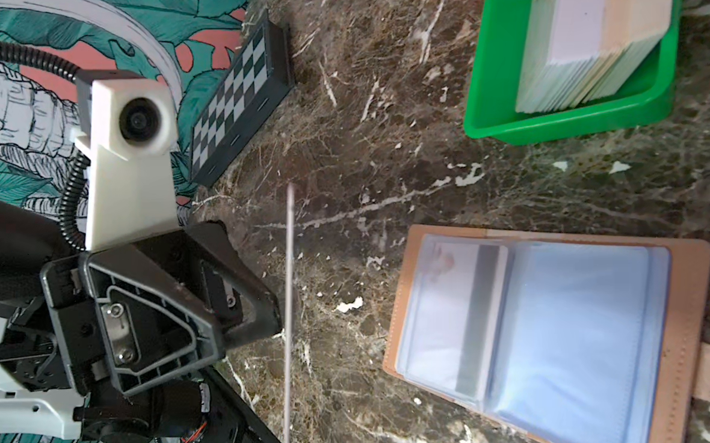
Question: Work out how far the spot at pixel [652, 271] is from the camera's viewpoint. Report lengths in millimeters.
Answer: 212

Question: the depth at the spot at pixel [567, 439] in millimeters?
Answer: 213

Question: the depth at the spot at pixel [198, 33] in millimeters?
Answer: 741

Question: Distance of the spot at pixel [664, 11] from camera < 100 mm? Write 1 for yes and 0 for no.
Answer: 0

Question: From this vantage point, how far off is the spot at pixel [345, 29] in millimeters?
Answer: 477

